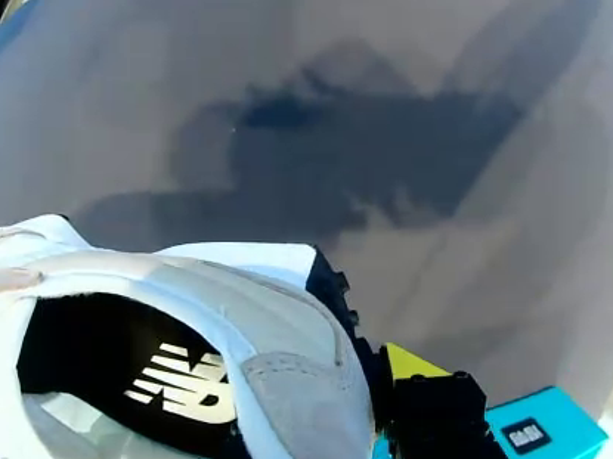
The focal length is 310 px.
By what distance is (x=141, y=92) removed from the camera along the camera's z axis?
25.6 centimetres

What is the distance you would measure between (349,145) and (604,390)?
25.71 inches

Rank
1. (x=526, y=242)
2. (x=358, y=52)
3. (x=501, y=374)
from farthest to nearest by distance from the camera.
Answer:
(x=501, y=374) → (x=526, y=242) → (x=358, y=52)

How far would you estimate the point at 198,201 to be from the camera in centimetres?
27.5

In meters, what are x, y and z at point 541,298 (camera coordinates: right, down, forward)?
(0.274, 0.086, 0.288)

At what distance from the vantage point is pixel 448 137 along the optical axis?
25.7cm

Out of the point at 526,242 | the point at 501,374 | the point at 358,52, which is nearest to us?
the point at 358,52

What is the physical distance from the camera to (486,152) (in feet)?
0.847

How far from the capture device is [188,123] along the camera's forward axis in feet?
0.857

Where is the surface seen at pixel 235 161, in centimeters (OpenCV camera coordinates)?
(-6.4, -5.9, 26.8)

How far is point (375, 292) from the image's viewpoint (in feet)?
0.945

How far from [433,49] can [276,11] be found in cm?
15.2

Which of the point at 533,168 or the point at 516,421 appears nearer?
the point at 533,168

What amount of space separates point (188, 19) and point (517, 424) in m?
0.602

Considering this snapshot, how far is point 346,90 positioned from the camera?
252mm

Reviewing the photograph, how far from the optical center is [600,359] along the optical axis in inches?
12.21

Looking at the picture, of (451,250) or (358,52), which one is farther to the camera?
(451,250)

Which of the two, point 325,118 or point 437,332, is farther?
point 437,332

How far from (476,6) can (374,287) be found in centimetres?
31.2

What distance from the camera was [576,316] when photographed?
293 mm

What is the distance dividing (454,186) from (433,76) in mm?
108

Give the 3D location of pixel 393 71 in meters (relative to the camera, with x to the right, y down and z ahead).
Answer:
(0.073, -0.143, 0.247)

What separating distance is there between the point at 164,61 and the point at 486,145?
32.4 centimetres
